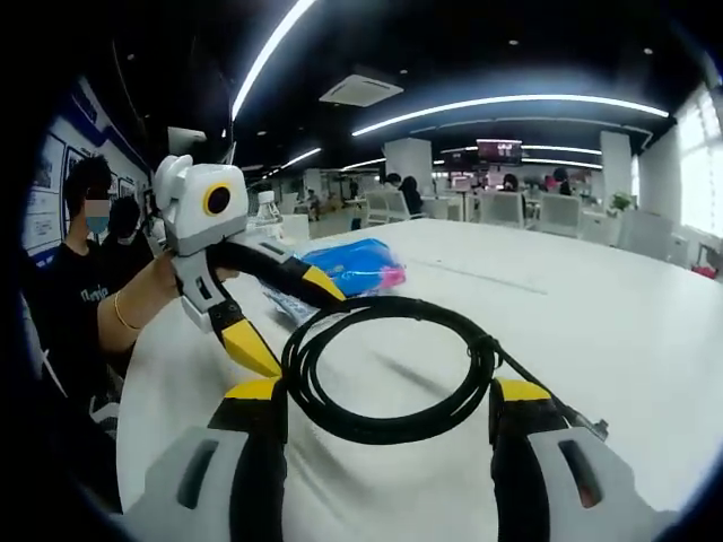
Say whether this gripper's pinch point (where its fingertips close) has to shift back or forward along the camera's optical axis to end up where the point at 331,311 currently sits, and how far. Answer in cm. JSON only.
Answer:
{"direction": "forward", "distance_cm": 5.8}

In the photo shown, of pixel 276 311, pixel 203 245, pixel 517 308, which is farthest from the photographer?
pixel 276 311

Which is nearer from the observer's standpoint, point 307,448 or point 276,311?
point 307,448

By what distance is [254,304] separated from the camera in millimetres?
353

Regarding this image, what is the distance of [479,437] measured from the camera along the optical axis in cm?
12.8

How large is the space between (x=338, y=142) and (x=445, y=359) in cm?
575.6

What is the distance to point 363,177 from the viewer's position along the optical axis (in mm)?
5065

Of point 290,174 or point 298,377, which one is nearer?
point 298,377

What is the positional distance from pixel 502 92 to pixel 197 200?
4410mm

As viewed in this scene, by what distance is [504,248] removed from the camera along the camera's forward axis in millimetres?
582

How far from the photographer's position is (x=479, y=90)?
2828 mm

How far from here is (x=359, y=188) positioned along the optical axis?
5007 millimetres

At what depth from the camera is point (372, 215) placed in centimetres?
350.7

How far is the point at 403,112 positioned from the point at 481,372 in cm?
495.9

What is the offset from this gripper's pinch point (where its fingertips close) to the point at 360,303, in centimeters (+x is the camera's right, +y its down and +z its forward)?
(-2.8, -3.4, 6.1)

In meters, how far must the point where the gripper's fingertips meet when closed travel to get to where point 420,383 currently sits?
0.074

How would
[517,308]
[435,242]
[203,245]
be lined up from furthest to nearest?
[435,242]
[517,308]
[203,245]

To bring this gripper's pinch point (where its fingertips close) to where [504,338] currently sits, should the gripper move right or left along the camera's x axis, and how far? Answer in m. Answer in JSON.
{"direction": "right", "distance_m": 0.123}

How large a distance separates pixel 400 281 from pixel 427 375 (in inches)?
6.30

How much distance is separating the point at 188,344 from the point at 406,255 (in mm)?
476

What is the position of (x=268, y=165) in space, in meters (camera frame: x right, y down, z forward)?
(-2.731, -2.646, 4.819)

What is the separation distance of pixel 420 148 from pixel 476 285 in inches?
210.55

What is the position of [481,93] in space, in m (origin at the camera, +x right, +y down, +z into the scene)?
(1.654, -3.044, 2.859)

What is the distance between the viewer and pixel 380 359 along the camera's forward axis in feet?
0.734

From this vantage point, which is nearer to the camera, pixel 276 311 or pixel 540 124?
pixel 276 311

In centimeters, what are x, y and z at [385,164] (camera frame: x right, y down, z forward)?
(7.7, -251.3, 498.1)

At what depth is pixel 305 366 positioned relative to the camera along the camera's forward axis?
138 mm
